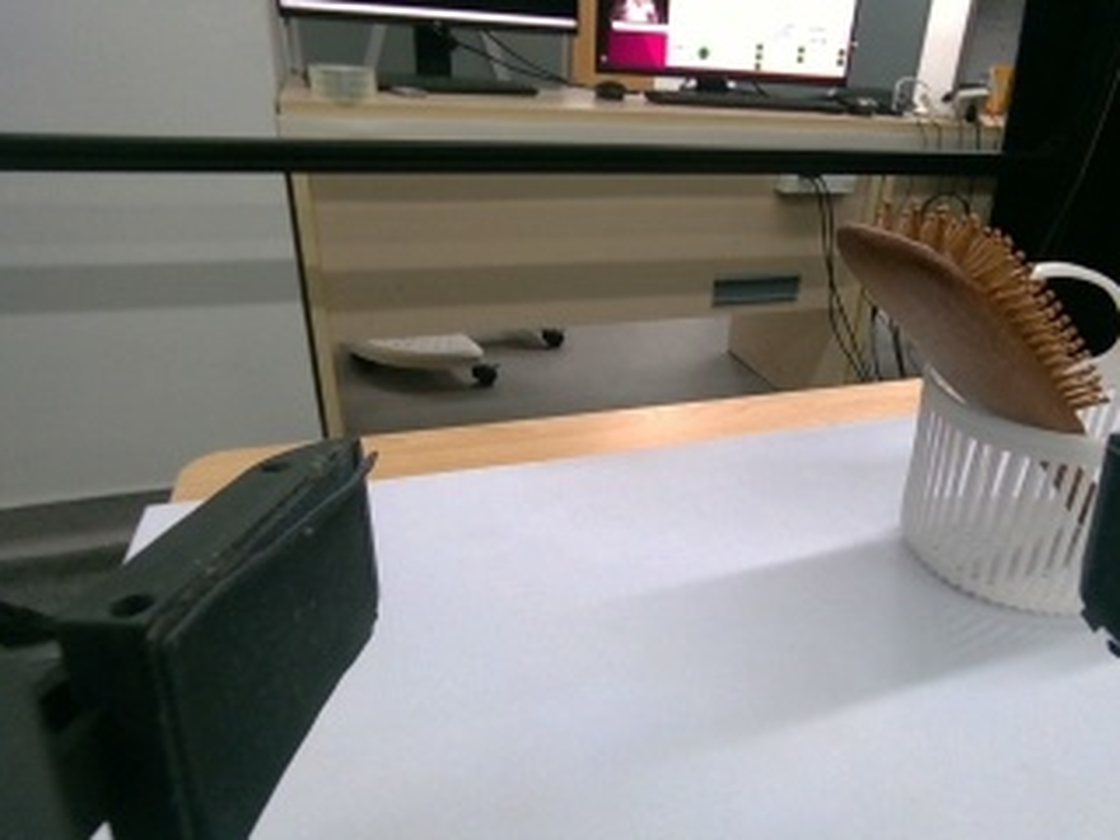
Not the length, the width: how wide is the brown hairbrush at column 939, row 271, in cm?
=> I'd say 5.0 centimeters.
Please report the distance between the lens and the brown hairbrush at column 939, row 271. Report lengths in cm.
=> It's 26.0 centimeters away.
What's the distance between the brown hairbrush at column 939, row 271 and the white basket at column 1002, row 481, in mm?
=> Looks like 111 millimeters.
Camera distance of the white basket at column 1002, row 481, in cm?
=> 32.2 centimeters, roughly.
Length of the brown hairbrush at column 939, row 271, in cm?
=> Roughly 11.3 centimeters at its longest.
